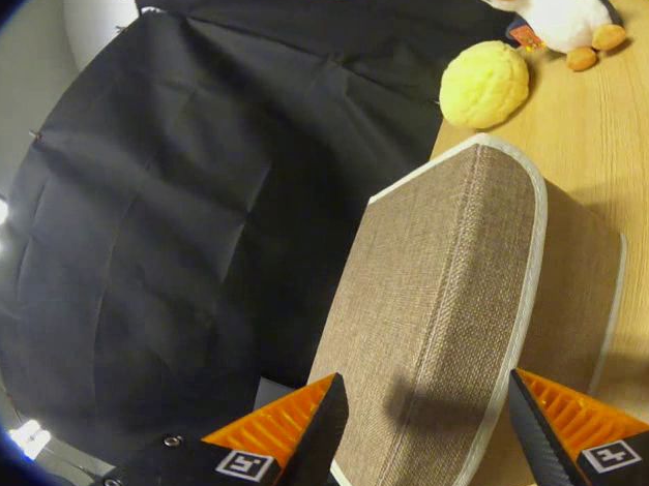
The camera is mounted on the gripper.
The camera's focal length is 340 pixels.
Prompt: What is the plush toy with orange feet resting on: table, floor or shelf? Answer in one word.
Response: Table

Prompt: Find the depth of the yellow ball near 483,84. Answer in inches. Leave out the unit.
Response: 16.0

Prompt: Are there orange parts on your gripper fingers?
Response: Yes, on both fingers.

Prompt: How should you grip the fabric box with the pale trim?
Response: Pinch one of its walls at the pale-trimmed edge, gently enough not to crush the fabric.

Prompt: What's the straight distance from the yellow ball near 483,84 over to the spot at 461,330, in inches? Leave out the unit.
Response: 17.5

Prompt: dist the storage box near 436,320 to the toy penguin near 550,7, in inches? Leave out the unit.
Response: 18.5

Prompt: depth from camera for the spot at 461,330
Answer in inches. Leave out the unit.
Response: 5.5

